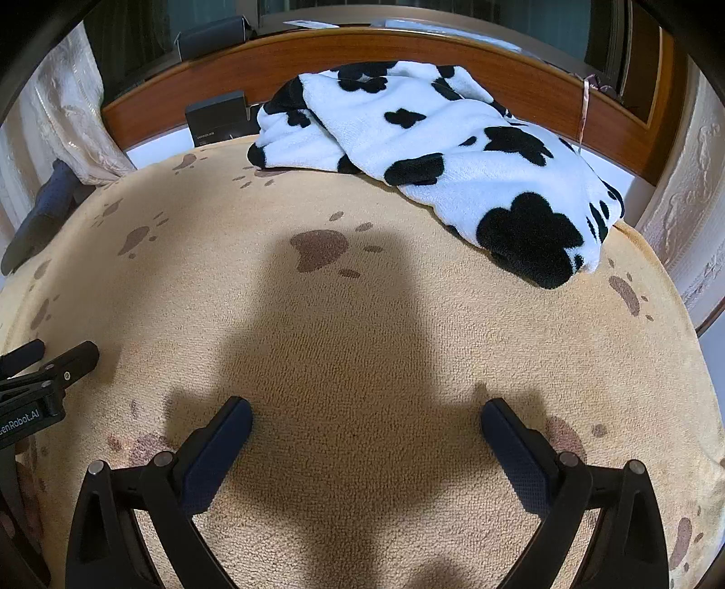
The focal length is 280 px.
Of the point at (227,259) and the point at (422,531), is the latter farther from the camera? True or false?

False

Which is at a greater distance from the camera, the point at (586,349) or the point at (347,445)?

The point at (586,349)

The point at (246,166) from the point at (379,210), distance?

7.0 inches

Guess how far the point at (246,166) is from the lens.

10.1 inches

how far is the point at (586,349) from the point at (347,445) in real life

5.8 inches

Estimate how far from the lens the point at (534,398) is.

4.5 inches

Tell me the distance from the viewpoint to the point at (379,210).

7.8 inches

